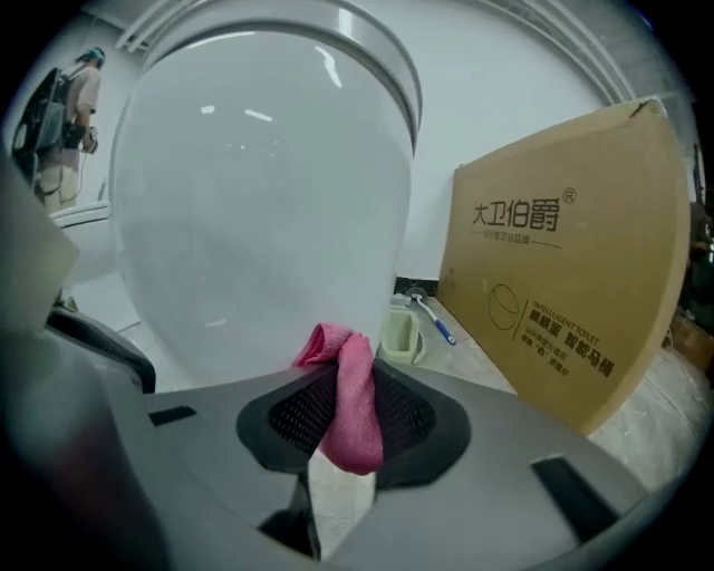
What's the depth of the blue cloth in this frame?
I can't find the blue cloth in this picture.
Checking: how far is point (459,368) from my camera right now?
~38.5 cm.
Point to a pink cloth, then give the depth in cm.
(353,403), 9.0 cm
